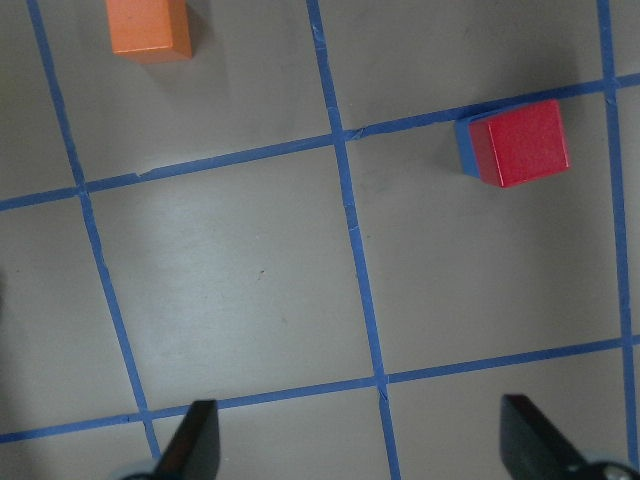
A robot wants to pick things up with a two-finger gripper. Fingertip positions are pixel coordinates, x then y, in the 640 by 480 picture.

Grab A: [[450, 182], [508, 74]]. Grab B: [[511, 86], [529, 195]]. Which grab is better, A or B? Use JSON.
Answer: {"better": "B", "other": "slips"}

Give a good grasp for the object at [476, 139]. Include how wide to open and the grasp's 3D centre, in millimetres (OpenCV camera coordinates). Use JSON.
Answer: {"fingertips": [[483, 196], [539, 88]], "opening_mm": 87, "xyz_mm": [141, -72, 348]}

